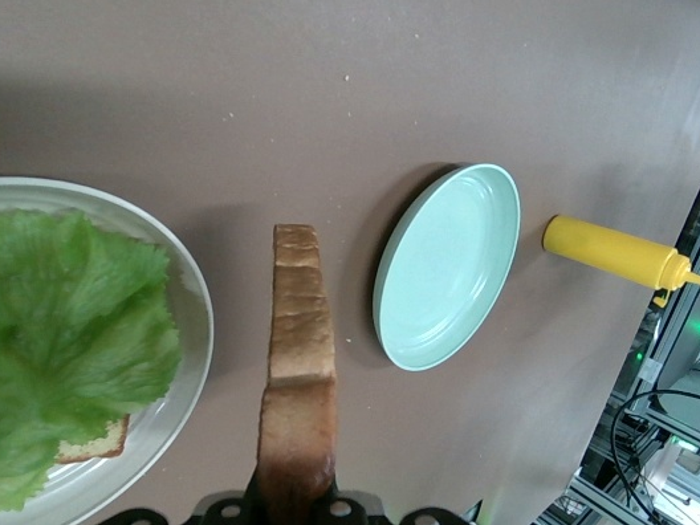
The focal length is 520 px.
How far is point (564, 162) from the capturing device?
63.2cm

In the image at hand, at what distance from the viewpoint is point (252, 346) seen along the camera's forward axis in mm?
369

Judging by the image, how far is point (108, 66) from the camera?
239 millimetres

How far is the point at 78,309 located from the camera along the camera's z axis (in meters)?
0.239

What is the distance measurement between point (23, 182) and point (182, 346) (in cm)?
13.2

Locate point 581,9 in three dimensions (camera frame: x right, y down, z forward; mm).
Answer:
(233, -254, 530)

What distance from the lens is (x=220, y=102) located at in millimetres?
286

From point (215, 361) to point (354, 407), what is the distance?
0.191 meters

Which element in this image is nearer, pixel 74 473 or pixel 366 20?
pixel 74 473

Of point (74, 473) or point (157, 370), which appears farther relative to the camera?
point (74, 473)

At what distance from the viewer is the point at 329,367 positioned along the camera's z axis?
0.509 feet

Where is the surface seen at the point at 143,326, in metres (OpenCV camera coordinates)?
(-0.105, 0.033, 0.257)

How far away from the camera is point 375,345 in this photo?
0.484 m

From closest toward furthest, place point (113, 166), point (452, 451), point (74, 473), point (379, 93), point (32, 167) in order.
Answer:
1. point (32, 167)
2. point (113, 166)
3. point (74, 473)
4. point (379, 93)
5. point (452, 451)

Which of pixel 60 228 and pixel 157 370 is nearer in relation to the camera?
pixel 60 228

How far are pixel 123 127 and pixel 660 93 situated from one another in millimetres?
810

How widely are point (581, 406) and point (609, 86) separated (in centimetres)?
79.9

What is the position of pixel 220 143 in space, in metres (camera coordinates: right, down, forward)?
(-0.075, -0.068, 0.294)

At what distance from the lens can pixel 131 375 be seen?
0.846 feet

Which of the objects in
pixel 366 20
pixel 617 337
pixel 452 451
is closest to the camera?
pixel 366 20

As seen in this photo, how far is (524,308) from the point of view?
711 millimetres

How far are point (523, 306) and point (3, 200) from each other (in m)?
0.633

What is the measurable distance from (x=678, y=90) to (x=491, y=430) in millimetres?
616
